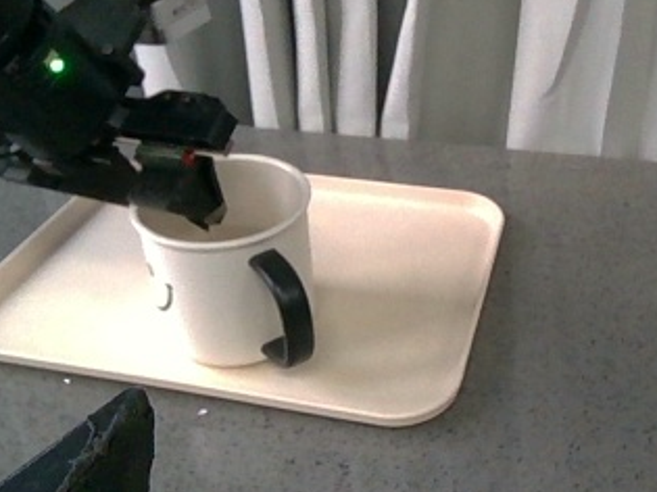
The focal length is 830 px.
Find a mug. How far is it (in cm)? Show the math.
Location: (232, 282)
Opposite edges: (148, 264), (308, 259)
Size in pixels = sqrt((308 - 148)**2 + (264 - 259)**2) = 160 px
Physical size ~ 8.1 cm
Distance from the camera = focal length * physical size / size in pixels = 830 * 8.1 / 160 = 42.0 cm
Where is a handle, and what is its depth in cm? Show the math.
Location: (288, 351)
Opposite edges: (274, 251), (292, 365)
Size in pixels = sqrt((292 - 274)**2 + (365 - 251)**2) = 115 px
Physical size ~ 5.9 cm
Distance from the camera = focal length * physical size / size in pixels = 830 * 5.9 / 115 = 42.6 cm
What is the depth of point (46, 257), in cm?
54.7
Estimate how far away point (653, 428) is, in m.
0.42
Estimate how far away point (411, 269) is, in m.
0.53
